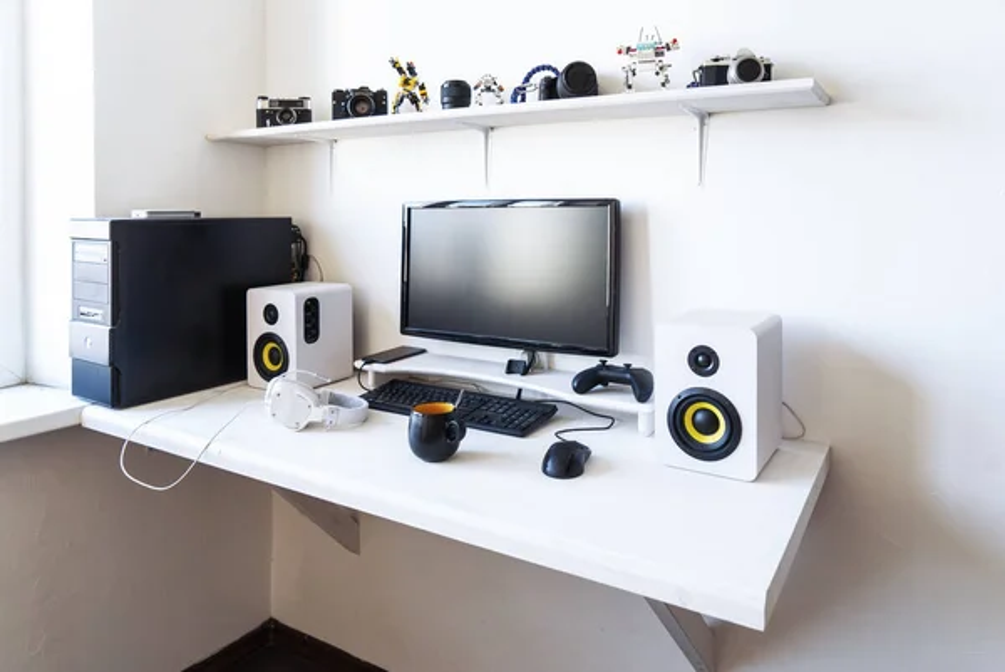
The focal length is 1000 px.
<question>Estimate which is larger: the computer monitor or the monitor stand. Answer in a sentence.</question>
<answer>The bigger one is the monitor stand.</answer>
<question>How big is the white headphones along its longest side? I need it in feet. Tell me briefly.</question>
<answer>0.7 ft.</answer>
